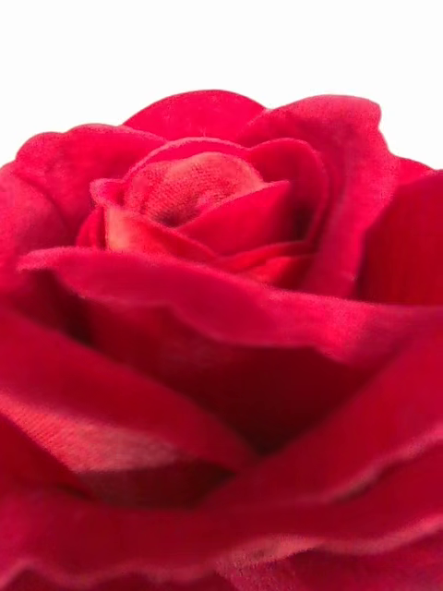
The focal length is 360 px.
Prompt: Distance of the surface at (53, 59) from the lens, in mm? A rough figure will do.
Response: ~188 millimetres

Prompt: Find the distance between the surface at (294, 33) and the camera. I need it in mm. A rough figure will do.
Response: ~199 millimetres

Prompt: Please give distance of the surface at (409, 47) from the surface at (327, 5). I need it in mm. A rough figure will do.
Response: ~55 millimetres

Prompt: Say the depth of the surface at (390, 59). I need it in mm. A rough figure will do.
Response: ~209 millimetres

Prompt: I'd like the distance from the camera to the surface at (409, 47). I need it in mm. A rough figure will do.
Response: ~208 millimetres

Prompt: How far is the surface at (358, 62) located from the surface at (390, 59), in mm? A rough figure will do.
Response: ~20 millimetres

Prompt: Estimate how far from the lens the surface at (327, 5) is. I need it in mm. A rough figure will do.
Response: ~197 millimetres

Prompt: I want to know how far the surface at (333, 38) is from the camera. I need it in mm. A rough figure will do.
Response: ~202 millimetres

